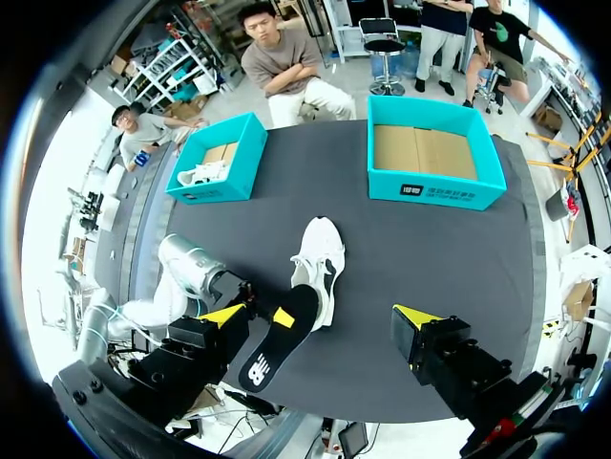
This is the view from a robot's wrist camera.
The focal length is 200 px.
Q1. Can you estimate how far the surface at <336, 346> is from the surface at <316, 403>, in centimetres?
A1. About 20.1 cm.

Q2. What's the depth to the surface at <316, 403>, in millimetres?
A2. 429 mm, roughly.

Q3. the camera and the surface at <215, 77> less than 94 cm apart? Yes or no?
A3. No.

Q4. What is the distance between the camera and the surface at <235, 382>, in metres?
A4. Roughly 0.496 m from the viewpoint.

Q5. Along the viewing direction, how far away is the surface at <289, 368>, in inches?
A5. Looks like 18.8 in.

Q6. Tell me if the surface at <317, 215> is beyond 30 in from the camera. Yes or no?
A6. No.

